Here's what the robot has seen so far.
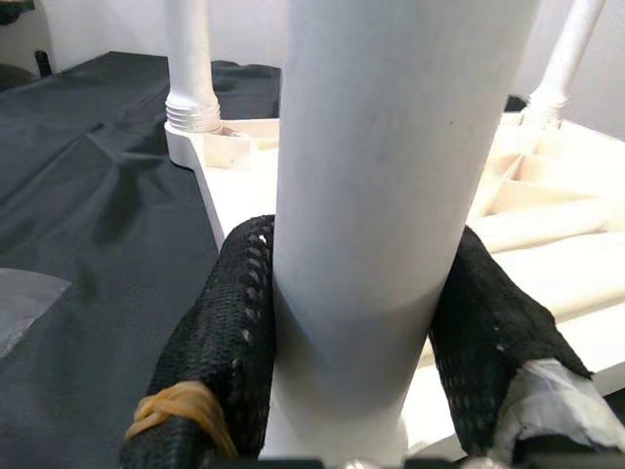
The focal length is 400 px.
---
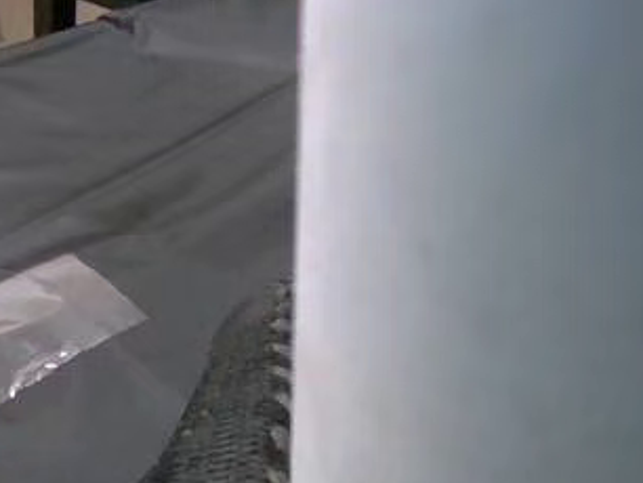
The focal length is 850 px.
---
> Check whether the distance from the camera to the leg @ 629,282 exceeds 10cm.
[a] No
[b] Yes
a
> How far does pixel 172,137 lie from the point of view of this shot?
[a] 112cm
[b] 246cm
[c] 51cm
c
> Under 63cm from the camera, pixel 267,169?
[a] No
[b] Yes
b
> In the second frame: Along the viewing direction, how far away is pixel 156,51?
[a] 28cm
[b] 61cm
b
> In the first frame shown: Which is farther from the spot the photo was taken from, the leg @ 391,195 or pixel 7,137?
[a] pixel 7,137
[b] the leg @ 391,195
a
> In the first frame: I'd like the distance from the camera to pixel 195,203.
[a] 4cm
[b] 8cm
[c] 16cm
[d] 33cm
d
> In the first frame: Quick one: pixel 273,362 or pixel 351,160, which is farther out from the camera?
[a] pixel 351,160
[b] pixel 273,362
b
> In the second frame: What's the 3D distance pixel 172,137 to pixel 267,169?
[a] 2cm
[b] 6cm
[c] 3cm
b
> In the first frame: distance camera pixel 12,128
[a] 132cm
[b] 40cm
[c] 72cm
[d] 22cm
b
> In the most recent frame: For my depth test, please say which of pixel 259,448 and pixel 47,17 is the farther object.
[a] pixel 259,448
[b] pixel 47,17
b
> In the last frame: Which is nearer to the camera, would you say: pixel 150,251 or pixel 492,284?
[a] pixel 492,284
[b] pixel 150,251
a
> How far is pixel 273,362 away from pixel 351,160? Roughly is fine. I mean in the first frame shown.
4cm
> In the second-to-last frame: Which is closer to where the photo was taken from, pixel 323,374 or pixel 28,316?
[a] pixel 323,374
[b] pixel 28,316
a
